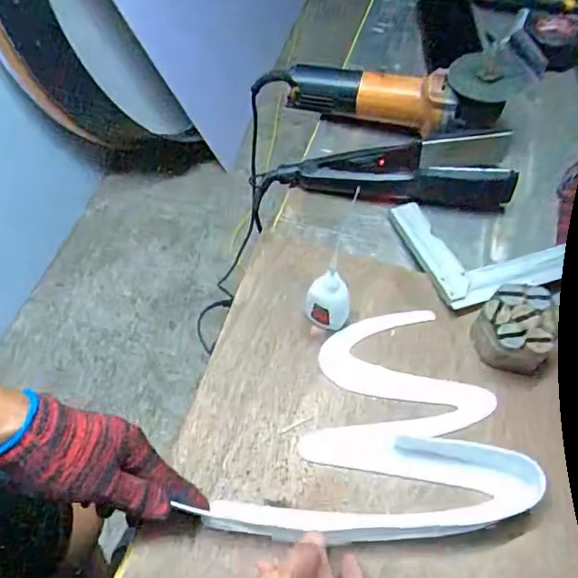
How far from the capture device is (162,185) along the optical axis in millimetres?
1659

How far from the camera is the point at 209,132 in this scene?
59.66 inches

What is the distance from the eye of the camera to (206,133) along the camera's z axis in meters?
1.516

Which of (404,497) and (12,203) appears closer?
(404,497)

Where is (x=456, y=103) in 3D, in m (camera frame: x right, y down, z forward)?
(0.197, -0.218, 0.650)

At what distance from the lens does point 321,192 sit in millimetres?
669

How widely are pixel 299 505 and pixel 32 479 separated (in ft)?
0.726

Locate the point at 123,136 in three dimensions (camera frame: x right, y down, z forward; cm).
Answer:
(-42.9, -39.6, 143.1)

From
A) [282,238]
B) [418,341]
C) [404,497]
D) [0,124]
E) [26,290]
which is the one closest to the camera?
[404,497]

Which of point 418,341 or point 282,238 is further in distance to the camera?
point 282,238

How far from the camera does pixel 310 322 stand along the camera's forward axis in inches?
22.29

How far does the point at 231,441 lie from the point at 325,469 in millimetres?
90

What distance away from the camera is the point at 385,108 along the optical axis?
2.317 feet

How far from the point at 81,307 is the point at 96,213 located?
0.351m

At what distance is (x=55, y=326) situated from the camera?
4.697 feet

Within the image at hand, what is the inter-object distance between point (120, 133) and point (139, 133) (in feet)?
0.168

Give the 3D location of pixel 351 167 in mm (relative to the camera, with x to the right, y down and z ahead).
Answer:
(75, -146, 660)

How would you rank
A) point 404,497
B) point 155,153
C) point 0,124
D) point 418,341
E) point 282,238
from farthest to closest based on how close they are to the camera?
point 155,153, point 0,124, point 282,238, point 418,341, point 404,497

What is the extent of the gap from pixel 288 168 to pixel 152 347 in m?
0.856

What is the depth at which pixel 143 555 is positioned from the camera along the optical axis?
1.516 feet

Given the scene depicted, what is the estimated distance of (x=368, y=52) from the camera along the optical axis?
2.794 feet

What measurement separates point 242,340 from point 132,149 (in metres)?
1.163

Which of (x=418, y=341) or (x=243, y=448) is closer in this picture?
(x=243, y=448)
